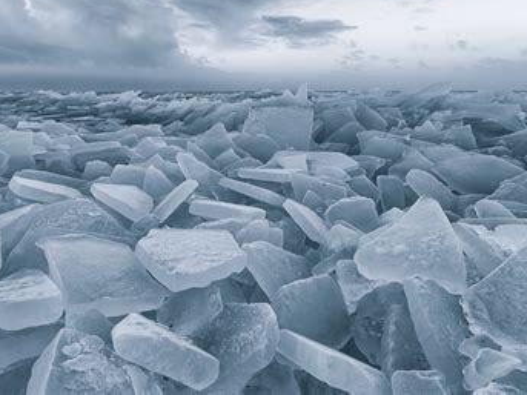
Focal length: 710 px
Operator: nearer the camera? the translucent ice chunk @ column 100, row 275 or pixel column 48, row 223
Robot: The translucent ice chunk @ column 100, row 275
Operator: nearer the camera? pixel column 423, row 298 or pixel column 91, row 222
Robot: Pixel column 423, row 298
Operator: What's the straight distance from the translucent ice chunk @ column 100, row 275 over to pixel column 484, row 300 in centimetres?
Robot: ~112 centimeters
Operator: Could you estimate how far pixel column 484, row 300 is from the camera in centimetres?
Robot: ~198 centimeters
